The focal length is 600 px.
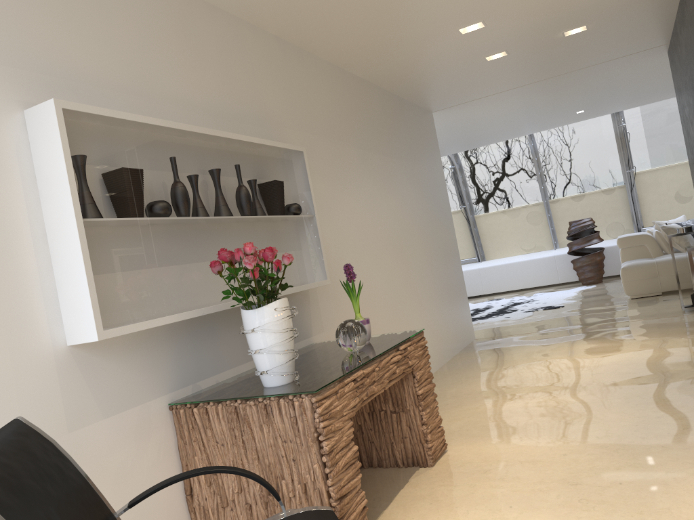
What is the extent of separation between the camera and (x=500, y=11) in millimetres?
4577

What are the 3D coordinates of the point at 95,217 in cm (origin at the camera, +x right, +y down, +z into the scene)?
(-97, -16, 232)

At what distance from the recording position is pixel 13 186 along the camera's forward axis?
87.5 inches

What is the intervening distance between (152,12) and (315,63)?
72.3 inches

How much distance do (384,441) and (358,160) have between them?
2.55m

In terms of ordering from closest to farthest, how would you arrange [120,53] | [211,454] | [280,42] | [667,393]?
[211,454] → [120,53] → [667,393] → [280,42]

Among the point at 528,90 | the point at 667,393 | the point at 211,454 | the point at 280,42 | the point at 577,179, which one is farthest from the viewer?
the point at 577,179

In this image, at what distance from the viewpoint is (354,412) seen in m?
2.64

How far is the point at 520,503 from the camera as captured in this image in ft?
9.02

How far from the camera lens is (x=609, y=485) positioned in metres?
2.76

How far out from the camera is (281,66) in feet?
13.9

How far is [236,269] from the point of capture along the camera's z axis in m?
2.72

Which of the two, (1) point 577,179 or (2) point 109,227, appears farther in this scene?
(1) point 577,179

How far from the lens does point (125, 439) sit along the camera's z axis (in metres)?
2.48

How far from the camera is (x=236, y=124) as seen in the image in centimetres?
361

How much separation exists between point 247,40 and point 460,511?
3.04 metres

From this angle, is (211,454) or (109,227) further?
(211,454)

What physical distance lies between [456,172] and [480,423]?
9163 mm

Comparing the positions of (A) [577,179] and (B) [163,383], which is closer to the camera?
(B) [163,383]

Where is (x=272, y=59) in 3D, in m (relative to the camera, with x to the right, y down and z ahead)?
(-0.51, -1.38, 4.14)

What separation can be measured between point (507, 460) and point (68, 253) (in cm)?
246

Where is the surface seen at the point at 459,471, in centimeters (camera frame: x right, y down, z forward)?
(61, 115, 327)

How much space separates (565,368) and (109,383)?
3.92 meters
